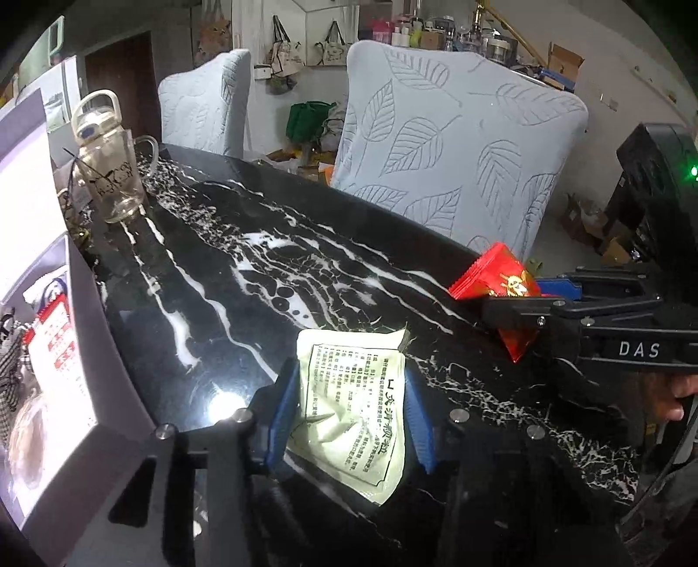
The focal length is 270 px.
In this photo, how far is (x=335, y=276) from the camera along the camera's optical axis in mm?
188

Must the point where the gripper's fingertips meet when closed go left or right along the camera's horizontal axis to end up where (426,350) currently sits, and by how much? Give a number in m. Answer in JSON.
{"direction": "right", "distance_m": 0.047}

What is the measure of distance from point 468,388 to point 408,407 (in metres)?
0.06

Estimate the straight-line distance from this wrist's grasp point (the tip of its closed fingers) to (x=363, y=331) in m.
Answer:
0.03

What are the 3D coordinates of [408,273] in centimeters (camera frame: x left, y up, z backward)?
(-4.5, 1.6, -19.4)

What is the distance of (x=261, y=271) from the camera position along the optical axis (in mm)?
189

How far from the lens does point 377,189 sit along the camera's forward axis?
460mm

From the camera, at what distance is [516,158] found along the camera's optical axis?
0.32 meters

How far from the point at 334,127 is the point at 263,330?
6.296ft

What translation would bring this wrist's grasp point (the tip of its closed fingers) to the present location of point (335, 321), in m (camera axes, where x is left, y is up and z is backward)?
(0.007, 0.018, -0.033)

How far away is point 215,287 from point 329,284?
0.08 m

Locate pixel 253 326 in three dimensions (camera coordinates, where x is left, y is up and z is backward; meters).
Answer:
(0.059, -0.020, -0.158)

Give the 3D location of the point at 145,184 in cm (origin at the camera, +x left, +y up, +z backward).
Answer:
(33.3, 18.1, -31.8)

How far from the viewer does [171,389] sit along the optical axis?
0.13 m

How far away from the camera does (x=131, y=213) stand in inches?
10.13

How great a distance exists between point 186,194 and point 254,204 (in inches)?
4.61

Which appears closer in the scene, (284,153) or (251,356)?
(251,356)

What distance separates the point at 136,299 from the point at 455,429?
0.23m

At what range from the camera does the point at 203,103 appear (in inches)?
16.23

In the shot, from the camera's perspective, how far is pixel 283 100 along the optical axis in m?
1.62

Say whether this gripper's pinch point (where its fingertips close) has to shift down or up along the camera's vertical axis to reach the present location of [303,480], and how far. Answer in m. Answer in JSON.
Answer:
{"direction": "down", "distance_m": 0.052}

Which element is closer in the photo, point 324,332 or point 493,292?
point 324,332

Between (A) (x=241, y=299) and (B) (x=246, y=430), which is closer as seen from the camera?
(B) (x=246, y=430)

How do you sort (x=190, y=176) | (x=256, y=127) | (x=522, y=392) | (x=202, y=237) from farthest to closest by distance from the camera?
1. (x=256, y=127)
2. (x=190, y=176)
3. (x=202, y=237)
4. (x=522, y=392)

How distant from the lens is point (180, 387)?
5.03 inches

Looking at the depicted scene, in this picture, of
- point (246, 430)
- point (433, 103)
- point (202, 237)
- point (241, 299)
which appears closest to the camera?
point (246, 430)
